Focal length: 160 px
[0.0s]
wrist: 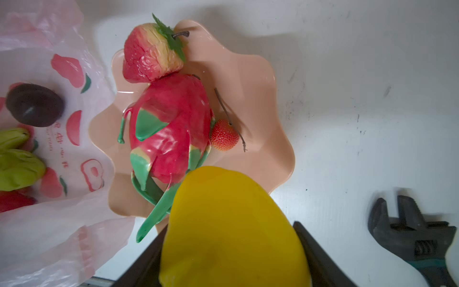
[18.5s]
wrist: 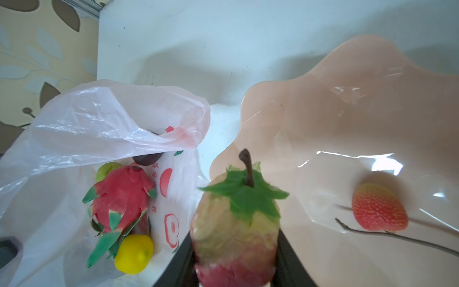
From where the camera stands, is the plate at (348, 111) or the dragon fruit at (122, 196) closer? the plate
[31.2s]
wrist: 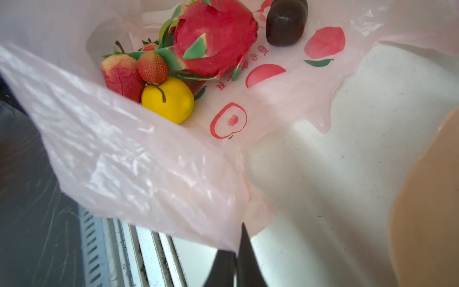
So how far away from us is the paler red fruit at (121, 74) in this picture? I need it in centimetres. 19.7 centimeters
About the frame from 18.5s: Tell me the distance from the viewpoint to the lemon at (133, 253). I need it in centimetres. 30.3 centimeters
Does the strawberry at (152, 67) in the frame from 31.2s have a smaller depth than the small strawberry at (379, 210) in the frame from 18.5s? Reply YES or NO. NO
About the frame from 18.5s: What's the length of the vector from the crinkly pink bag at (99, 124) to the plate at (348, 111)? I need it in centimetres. 25.9 centimeters
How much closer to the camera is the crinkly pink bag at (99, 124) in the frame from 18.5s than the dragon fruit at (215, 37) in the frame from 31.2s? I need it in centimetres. 2.6 centimeters
